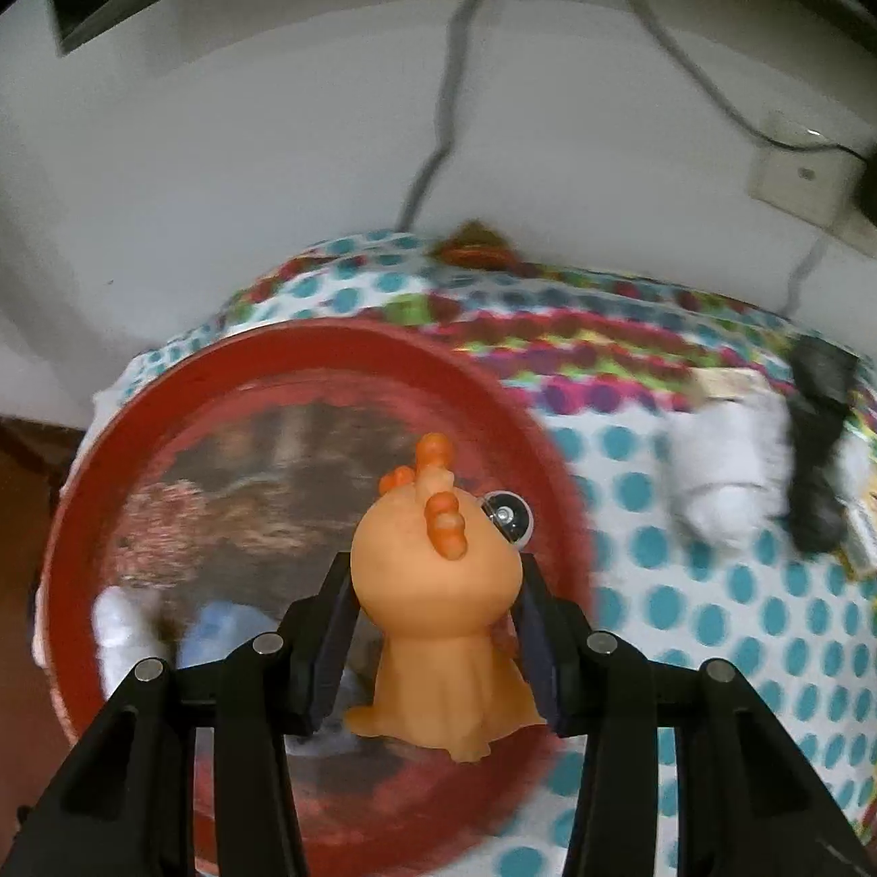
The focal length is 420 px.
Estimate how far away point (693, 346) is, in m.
0.277
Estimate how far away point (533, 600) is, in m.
0.090
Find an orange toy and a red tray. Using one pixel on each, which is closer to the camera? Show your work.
Orange toy: at (437, 594), depth ≈ 8.9 cm
Red tray: at (494, 419), depth ≈ 22.5 cm
Depths: 8.9 < 22.5
Answer: orange toy
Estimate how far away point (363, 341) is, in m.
0.253
